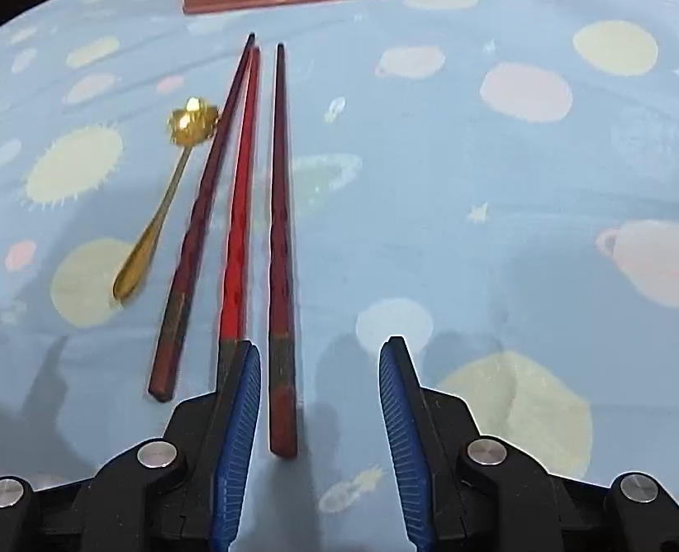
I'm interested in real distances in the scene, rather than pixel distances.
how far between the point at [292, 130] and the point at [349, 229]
Roughly 2.8 inches.

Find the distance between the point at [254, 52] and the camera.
The point at [254, 52] sits about 11.2 inches away.

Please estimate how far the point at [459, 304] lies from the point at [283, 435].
It's about 2.8 inches.

